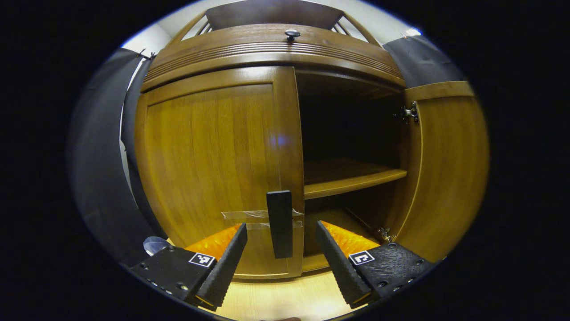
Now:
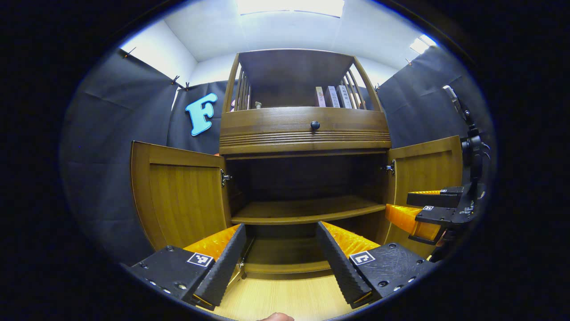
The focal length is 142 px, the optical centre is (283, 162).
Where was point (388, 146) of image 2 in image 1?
[403, 84]
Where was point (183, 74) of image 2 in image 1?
[151, 47]
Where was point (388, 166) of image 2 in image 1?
[407, 111]
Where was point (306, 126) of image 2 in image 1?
[280, 36]
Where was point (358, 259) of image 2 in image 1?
on the gripper
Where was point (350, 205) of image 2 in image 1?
[353, 169]
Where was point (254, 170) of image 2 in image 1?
hidden
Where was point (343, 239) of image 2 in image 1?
on the gripper
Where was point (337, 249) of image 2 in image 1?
on the gripper
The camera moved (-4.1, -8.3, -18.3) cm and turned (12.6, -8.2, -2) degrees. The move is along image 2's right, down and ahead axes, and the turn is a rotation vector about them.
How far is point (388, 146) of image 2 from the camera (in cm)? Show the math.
Match in image 1: (403, 84)
Lens distortion: too large to triangulate
Estimated depth ~ 35.9 cm
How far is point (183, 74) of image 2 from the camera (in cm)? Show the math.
Match in image 1: (151, 47)
Lens distortion: too large to triangulate
Estimated depth ~ 104.3 cm
